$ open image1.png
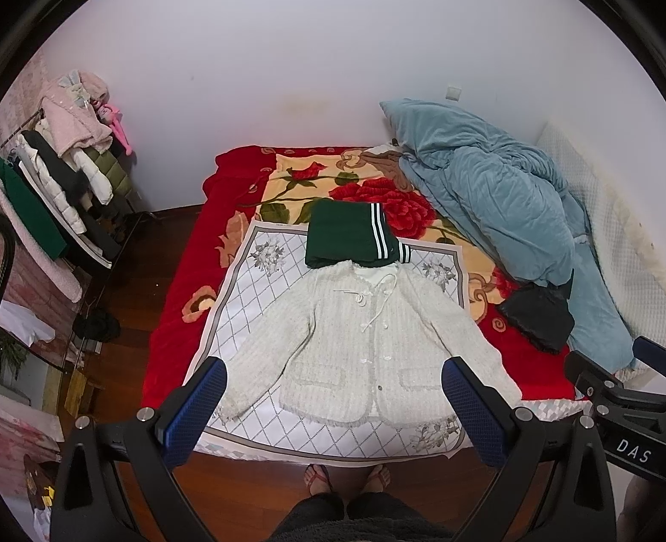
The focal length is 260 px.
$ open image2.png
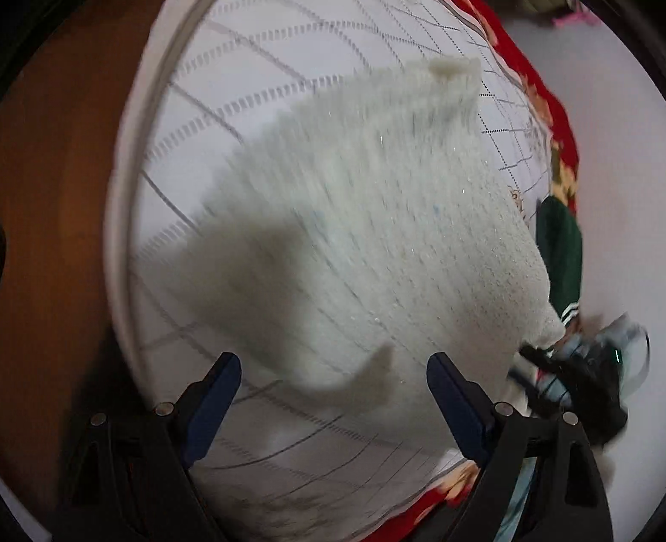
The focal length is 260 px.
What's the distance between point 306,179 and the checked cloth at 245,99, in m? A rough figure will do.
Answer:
About 0.07 meters
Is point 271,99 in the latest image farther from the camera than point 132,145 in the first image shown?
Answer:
No
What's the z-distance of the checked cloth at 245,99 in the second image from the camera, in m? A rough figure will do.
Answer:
About 0.13 meters
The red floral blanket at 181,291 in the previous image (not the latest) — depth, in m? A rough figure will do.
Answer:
About 0.83 meters
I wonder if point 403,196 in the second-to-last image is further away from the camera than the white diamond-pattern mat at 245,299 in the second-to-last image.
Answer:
Yes
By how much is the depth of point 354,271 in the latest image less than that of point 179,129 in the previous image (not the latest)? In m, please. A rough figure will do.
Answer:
1.07 meters
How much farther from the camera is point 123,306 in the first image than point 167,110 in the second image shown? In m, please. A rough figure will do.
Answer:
1.23 meters
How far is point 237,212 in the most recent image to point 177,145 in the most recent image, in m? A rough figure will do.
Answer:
About 0.06 meters
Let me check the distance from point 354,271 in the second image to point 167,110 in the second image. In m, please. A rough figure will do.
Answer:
About 0.16 meters
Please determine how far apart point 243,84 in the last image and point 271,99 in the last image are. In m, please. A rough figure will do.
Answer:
About 0.02 meters
